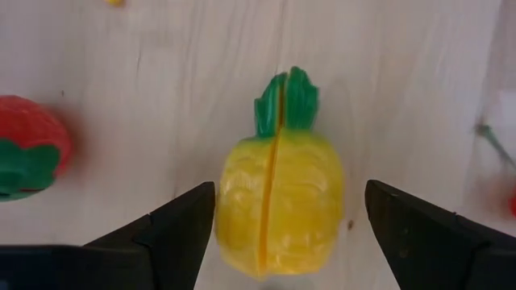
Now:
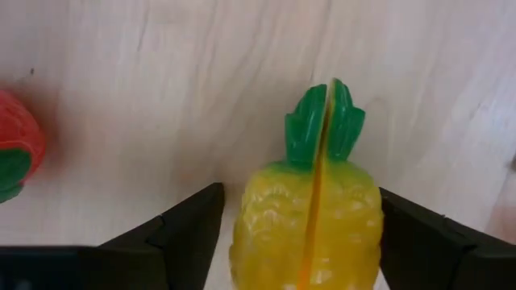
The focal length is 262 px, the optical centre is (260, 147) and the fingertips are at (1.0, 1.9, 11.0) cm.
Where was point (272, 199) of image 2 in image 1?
[241, 163]
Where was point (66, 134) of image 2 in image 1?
[88, 141]
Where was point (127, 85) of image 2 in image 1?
[131, 97]
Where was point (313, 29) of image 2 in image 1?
[273, 32]
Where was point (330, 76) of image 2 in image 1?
[291, 65]
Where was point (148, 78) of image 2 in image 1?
[146, 91]
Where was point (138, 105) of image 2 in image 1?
[140, 112]
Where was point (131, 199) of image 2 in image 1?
[140, 188]
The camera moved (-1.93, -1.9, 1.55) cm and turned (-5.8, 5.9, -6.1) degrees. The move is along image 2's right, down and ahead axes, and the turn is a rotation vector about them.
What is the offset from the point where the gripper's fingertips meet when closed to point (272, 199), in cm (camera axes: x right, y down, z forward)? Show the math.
Same point in image 1: (241, 163)
Lens distortion: small
With the camera's turn undone = (241, 163) rotated by (5.8, -5.9, 6.1) degrees = (213, 133)
Parallax in y = 133 - 199 = -66 px
Pixels from centre = 133 - 147 = -14 px
Depth = (focal length * move down - pixels from centre * move ahead) / parallax = (262 * (-1.9) - (-14) * 1.55) / (-66) = (-497.8 - (-21.7)) / (-66) = -476.1 / (-66) = 7.2 cm
Right of the camera = (x - centre x) * depth / focal length = (272 - 260) * 7.2 / 262 = 0.3 cm
Down from the camera = (y - centre y) * depth / focal length = (199 - 147) * 7.2 / 262 = 1.4 cm
Offset = (right, down, depth) - fingertips = (0.3, 1.4, 7.2) - (1.0, 1.9, 11.0) = (-0.7, -0.5, -3.8) cm
If I closed now, would that point be between the fingertips? maybe
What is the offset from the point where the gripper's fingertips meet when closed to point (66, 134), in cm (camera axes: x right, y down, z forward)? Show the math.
Same point in image 1: (88, 141)
Lens distortion: small
With the camera's turn undone = (88, 141) rotated by (5.8, -5.9, 6.1) degrees = (47, 91)
Parallax in y = 91 - 134 = -43 px
Pixels from centre = 91 - 147 = -56 px
Depth = (focal length * move down - pixels from centre * move ahead) / parallax = (262 * (-1.9) - (-56) * 1.55) / (-43) = (-497.8 - (-86.8)) / (-43) = -411 / (-43) = 9.6 cm
Right of the camera = (x - centre x) * depth / focal length = (66 - 260) * 9.6 / 262 = -7.1 cm
Down from the camera = (y - centre y) * depth / focal length = (134 - 147) * 9.6 / 262 = -0.5 cm
Offset = (right, down, depth) - fingertips = (-7.1, -0.5, 9.6) - (1.0, 1.9, 11.0) = (-8.1, -2.4, -1.4) cm
If I closed now, would that point be between the fingertips? no
